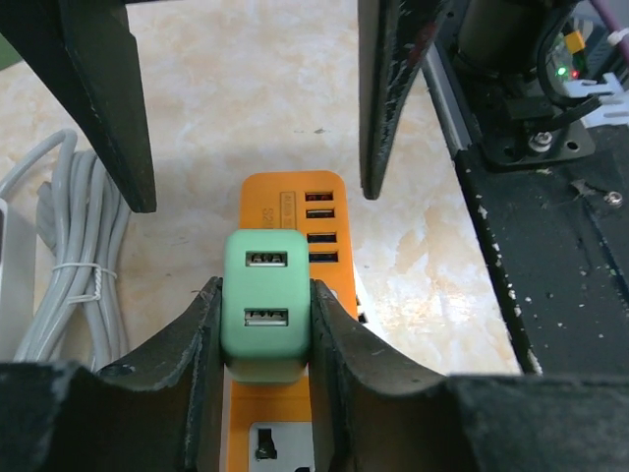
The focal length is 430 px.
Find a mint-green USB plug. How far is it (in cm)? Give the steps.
Position in the image: (265, 292)
Edge pixels: (221, 306), (309, 306)
Size in the image = 309 - 221 = 88 px
Actual size ≈ 2.5 cm
Distance from the camera = focal length * actual size / size in the image = 430 * 2.5 / 88 = 12.2 cm
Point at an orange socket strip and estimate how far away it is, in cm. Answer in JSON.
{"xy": [291, 201], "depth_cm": 19.0}
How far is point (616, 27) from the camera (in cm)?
32.1
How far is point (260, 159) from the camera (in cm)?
29.2
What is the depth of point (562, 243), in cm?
24.8
